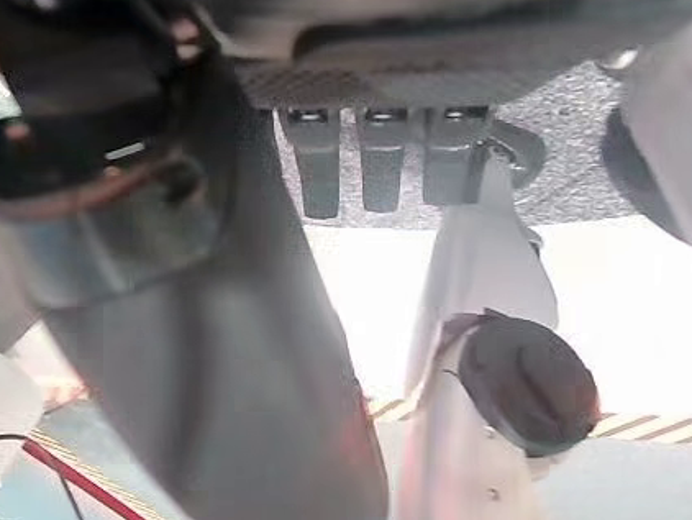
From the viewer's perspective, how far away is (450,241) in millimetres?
407

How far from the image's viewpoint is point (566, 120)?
0.563 meters

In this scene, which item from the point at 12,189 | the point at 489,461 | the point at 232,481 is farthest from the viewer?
the point at 489,461

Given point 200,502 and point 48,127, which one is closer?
point 48,127

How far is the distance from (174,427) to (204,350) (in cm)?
1.3

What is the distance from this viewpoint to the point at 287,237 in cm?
6.7

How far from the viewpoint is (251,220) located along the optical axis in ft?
0.200

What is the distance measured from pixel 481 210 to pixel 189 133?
40.9 cm

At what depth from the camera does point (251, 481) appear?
0.246 ft

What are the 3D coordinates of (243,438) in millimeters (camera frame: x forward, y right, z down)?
(71, -15, 25)

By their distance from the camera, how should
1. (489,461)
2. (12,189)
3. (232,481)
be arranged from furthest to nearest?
1. (489,461)
2. (232,481)
3. (12,189)

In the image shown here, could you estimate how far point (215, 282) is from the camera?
0.060m

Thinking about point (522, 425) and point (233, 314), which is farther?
point (522, 425)

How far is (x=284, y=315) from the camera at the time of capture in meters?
0.068

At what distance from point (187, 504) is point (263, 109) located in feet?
0.205

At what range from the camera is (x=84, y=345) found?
6.1 centimetres

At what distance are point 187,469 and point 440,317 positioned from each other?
294 mm

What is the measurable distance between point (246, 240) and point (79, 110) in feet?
0.074

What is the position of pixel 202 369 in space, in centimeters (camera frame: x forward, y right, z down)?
(6.5, -1.9, 1.4)

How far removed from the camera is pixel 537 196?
635 millimetres

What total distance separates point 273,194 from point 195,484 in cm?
4.4

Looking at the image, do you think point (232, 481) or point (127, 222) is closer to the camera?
point (127, 222)

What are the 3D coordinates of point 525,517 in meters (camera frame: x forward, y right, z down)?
(0.254, 0.088, 0.127)
